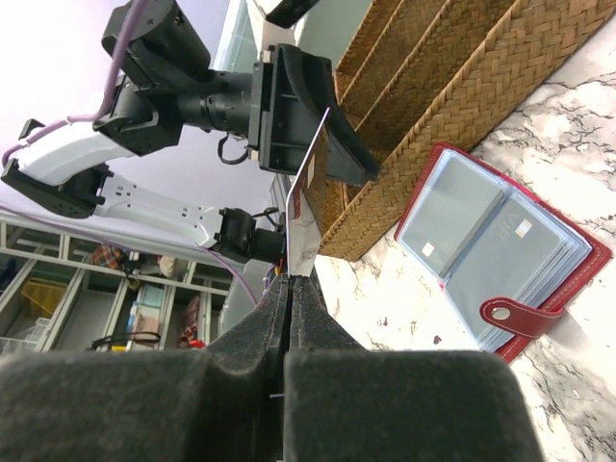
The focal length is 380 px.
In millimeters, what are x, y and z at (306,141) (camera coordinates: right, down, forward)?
(-4, -77, 313)

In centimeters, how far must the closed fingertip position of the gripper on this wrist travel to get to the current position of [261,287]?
71.7

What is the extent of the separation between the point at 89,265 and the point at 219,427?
3.044m

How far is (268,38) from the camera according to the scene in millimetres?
307

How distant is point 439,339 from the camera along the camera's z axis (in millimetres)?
312

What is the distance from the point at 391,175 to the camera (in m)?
0.345

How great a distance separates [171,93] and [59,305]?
8.914 feet

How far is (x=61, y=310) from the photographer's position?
247.2cm

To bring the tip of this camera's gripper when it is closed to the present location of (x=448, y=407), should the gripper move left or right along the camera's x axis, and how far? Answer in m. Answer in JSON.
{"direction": "right", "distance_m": 0.017}

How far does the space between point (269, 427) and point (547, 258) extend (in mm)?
220

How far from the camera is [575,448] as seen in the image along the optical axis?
0.658 feet

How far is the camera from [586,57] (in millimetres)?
246

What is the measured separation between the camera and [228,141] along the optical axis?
2.992 ft

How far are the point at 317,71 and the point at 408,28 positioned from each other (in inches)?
5.51

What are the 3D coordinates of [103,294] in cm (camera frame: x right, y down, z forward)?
(-159.9, 46.4, 288.3)

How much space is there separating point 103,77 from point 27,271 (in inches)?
95.90

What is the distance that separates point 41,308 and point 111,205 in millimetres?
2471

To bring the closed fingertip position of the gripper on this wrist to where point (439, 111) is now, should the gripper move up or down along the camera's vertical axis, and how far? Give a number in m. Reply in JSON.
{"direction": "up", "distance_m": 0.114}

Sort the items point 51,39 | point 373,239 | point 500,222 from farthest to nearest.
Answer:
point 51,39 → point 373,239 → point 500,222

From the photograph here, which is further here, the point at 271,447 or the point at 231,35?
the point at 231,35

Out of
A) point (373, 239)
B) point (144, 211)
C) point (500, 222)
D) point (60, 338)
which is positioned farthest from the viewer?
point (60, 338)

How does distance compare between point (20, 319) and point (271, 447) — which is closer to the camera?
point (271, 447)

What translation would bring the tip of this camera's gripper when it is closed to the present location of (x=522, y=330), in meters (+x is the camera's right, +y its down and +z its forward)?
(0.118, 0.032, 0.049)

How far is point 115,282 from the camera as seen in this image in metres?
2.886

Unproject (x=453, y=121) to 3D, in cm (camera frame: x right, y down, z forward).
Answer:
(11.2, -8.8, 29.6)

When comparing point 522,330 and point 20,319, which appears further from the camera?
point 20,319

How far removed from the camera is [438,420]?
1.16 inches
